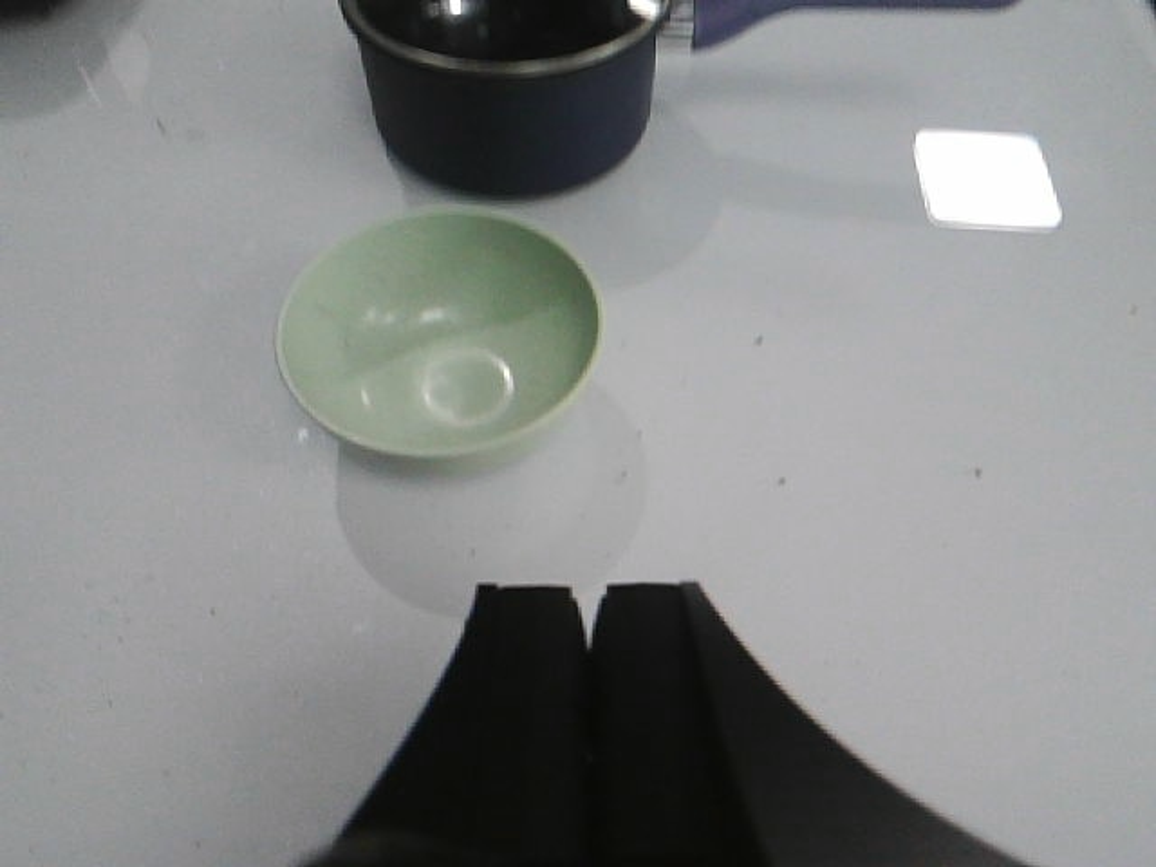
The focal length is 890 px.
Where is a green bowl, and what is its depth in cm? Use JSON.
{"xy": [439, 335], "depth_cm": 44.0}
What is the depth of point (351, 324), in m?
0.428
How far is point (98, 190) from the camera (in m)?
0.487
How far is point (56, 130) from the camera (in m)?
0.512
